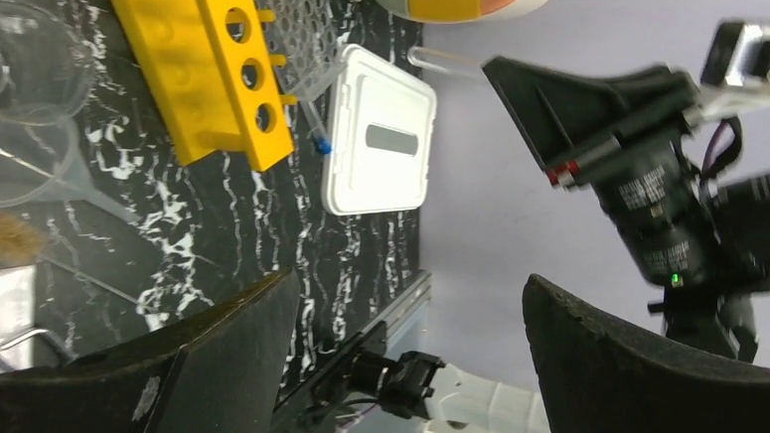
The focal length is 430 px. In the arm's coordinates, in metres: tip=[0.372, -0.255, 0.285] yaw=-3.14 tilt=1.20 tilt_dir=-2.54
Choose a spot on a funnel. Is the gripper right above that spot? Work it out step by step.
Funnel: at (45, 175)
Where the gripper would land: (13, 191)
Gap right in the image ≈ 0.018 m
Gap up in the image ≈ 0.006 m
Image right, in the arm's axes = (cos(yaw), sin(yaw)) = (cos(-3.14), sin(-3.14)) = (-1.000, -0.002)
Image up, in the arm's axes = (-sin(yaw), cos(yaw)) = (0.002, -1.000)
Move = gap right × image right + gap up × image up = 0.018 × (-1.000, -0.002) + 0.006 × (0.002, -1.000) = (-0.018, -0.006) m
New position = tip + move = (0.372, -0.255) + (-0.018, -0.006) = (0.354, -0.261) m
Distance to move = √((-0.018)² + (-0.006)²) = 0.019 m
Lined up (within 0.02 m)? 0.019 < 0.02, so yes
